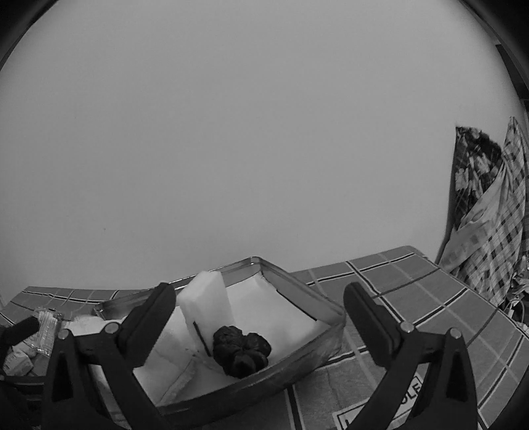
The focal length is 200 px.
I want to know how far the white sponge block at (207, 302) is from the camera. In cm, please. about 18.0 cm
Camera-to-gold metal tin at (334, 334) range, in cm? about 15.6 cm
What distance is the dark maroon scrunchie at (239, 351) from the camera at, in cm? about 15.5 cm
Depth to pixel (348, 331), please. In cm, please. about 19.8 cm
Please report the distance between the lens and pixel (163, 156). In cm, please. about 28.6 cm
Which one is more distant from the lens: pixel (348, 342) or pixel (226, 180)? pixel (226, 180)
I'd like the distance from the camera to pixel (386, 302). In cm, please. about 22.4 cm
